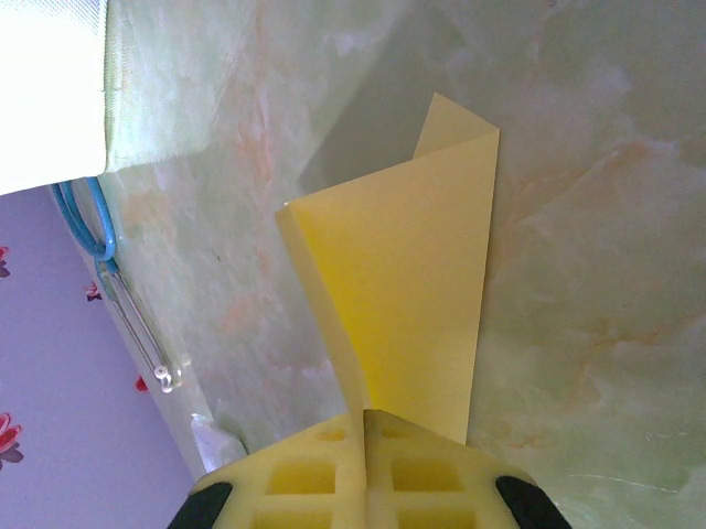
The distance between the lens and pixel [89, 293] is 28 inches.
Of pixel [235, 164] and pixel [442, 312], the one farther from the camera is pixel [235, 164].
Between pixel [85, 332] and pixel [195, 420], the one more in the foreground is pixel [195, 420].
